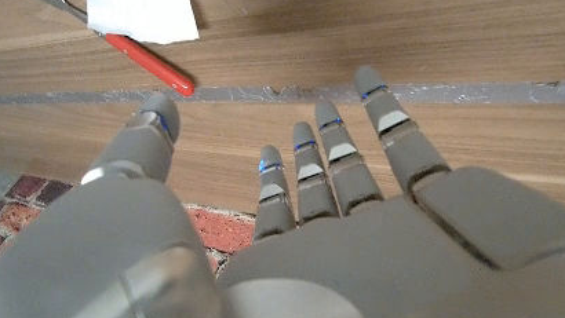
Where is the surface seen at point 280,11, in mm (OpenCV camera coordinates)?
(-2, -96, 213)

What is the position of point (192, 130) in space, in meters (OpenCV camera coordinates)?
(-0.110, -0.033, 0.371)

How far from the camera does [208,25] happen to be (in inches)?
9.42

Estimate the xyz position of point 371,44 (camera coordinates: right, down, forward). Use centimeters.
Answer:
(6.2, -7.4, 21.5)

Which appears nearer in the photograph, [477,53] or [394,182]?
[477,53]

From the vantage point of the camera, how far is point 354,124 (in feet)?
0.930

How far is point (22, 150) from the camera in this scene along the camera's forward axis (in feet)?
1.985

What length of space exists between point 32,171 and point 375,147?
2.597 feet

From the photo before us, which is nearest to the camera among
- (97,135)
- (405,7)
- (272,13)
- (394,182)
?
(405,7)

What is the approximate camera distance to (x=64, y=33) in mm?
294

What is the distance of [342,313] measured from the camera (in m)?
0.058

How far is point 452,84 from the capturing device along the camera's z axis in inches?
8.79

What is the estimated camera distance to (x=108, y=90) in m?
0.349

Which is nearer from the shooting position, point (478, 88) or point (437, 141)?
point (478, 88)

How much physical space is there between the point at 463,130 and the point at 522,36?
8.4 cm

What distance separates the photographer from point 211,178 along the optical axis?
465 millimetres

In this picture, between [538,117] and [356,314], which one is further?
[538,117]

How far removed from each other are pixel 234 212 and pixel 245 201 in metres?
0.059

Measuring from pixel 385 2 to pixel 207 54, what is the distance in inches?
5.88

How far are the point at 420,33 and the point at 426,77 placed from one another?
0.036 metres

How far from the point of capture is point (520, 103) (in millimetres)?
220

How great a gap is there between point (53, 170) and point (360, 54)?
0.707m

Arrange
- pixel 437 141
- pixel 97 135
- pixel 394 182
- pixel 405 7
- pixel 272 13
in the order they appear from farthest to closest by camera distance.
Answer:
pixel 97 135
pixel 394 182
pixel 437 141
pixel 272 13
pixel 405 7
